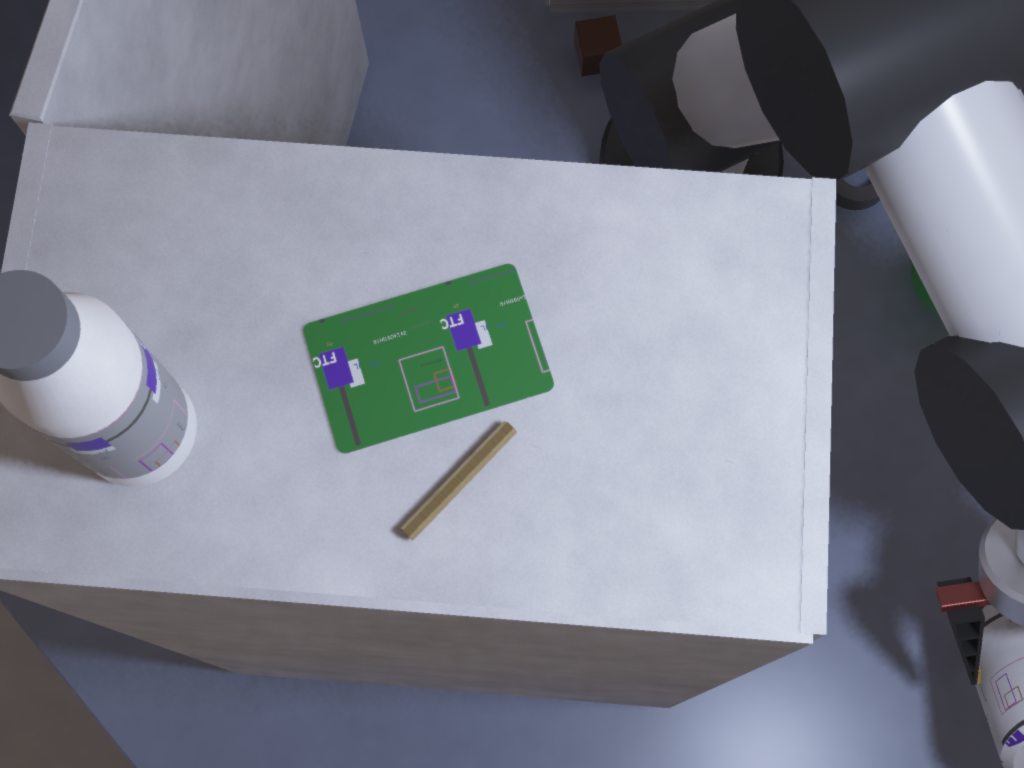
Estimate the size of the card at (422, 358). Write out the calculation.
True size ~ 8.6 cm
Edges: (320, 390), (534, 324)
Size in pixels = sqrt((534 - 320)**2 + (390 - 324)**2) = 224 px
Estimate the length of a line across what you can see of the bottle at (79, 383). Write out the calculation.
True size ~ 4.4 cm
Edges: (43, 436), (123, 322)
Size in pixels = sqrt((123 - 43)**2 + (436 - 322)**2) = 139 px
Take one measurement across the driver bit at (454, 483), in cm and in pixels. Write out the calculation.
True size ~ 5.6 cm
Edges: (406, 535), (511, 425)
Size in pixels = sqrt((511 - 406)**2 + (535 - 425)**2) = 152 px
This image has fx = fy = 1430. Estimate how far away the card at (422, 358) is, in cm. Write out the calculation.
Distance = focal length * true size / size in pixels = 1430 * 8.6 / 224 = 54.9 cm
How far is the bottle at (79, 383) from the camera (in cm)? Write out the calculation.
Distance = focal length * true size / size in pixels = 1430 * 4.4 / 139 = 45.3 cm
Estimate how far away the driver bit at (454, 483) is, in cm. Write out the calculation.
Distance = focal length * true size / size in pixels = 1430 * 5.6 / 152 = 52.7 cm
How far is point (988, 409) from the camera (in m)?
0.717
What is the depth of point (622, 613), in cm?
52.3
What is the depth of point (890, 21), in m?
0.658
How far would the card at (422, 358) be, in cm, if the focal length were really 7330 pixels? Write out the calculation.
Distance = focal length * true size / size in pixels = 7330 * 8.6 / 224 = 281.4 cm
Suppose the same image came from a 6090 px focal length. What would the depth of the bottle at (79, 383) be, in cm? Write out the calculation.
Distance = focal length * true size / size in pixels = 6090 * 4.4 / 139 = 192.8 cm
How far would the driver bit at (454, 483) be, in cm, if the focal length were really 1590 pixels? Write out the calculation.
Distance = focal length * true size / size in pixels = 1590 * 5.6 / 152 = 58.6 cm
